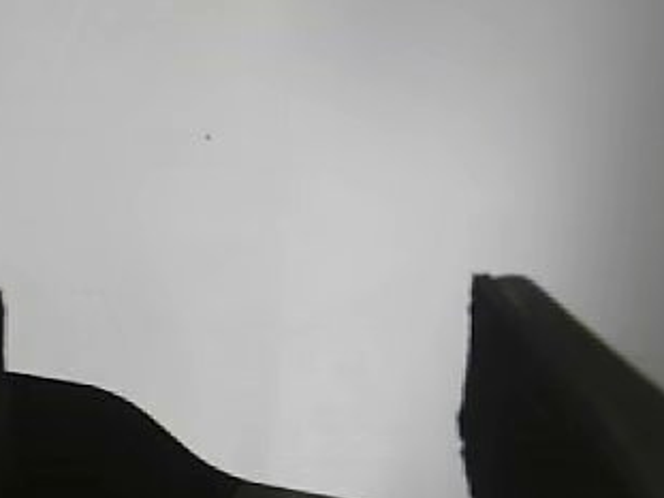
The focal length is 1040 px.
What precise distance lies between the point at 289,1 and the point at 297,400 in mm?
132

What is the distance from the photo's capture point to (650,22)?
312 millimetres

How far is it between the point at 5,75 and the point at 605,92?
19.3cm

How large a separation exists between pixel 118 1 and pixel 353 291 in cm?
12.2

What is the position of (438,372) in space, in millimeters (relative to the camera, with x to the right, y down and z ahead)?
(34, 39, 348)

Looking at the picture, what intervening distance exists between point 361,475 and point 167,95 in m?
0.14

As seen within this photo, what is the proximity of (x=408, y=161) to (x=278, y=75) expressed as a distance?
49 millimetres

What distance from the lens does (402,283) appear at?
34.2 centimetres

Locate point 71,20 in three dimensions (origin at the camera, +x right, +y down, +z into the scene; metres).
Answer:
(-0.086, -0.075, 0.335)

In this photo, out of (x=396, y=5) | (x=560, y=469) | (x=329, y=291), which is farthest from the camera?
(x=329, y=291)

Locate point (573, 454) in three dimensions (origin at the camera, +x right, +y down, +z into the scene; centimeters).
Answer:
(2.0, 1.7, 9.3)

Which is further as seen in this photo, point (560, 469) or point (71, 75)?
point (71, 75)

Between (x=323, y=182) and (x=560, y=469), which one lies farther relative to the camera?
(x=323, y=182)

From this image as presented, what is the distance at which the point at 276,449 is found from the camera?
0.36 meters

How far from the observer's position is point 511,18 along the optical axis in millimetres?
316

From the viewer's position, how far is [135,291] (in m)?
0.36

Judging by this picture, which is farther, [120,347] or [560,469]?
[120,347]

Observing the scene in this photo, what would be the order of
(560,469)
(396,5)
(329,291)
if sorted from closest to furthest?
1. (560,469)
2. (396,5)
3. (329,291)

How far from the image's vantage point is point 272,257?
1.135ft

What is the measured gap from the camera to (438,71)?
323mm

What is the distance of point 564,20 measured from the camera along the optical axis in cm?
31.5

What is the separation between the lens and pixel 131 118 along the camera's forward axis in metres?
0.34

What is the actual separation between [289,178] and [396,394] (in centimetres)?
7.9
